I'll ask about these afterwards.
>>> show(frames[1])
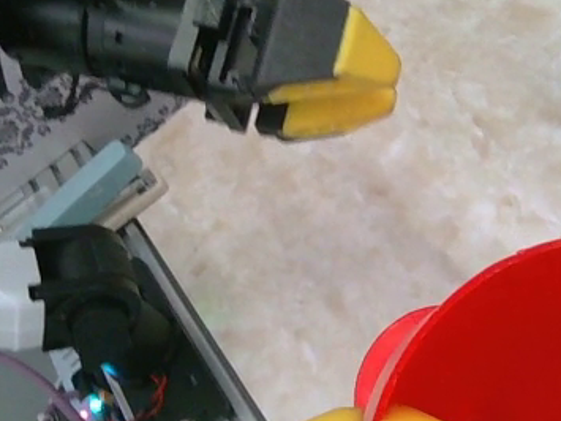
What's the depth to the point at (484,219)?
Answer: 0.499 m
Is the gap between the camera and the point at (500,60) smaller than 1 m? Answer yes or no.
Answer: yes
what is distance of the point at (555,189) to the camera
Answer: 0.486 m
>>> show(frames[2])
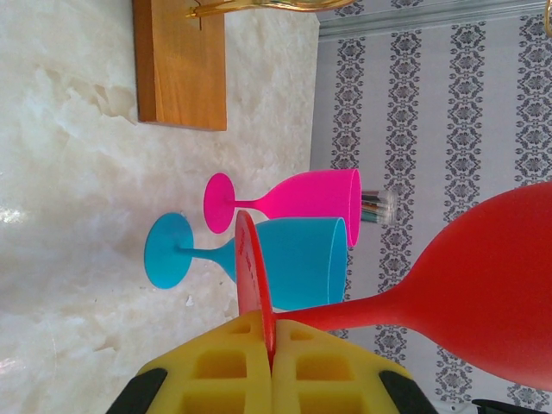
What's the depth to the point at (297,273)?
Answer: 0.247 m
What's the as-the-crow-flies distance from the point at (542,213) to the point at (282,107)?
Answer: 0.554 m
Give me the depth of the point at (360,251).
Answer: 0.826 m
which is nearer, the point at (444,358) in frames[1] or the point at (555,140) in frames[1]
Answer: the point at (444,358) in frames[1]
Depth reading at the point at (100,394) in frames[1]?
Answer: 0.553 m
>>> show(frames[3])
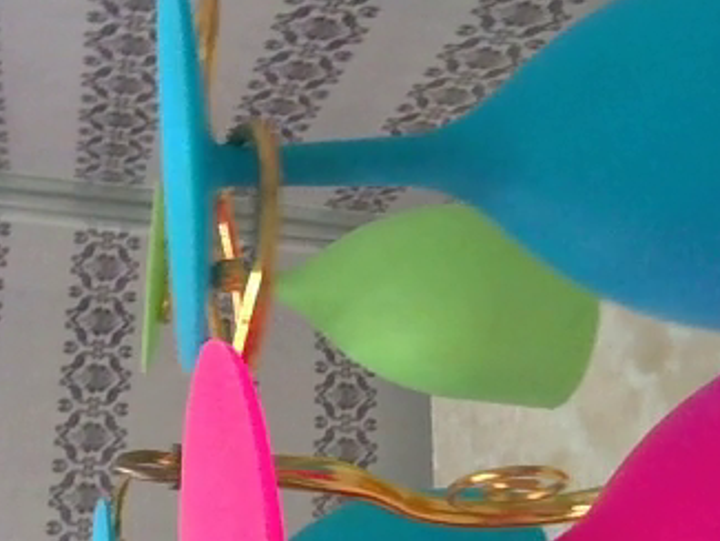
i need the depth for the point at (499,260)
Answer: 0.332 m
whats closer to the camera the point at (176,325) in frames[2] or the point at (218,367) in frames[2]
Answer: the point at (218,367) in frames[2]
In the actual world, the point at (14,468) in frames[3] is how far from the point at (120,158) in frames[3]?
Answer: 0.320 m
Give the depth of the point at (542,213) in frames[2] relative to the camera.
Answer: 0.104 m
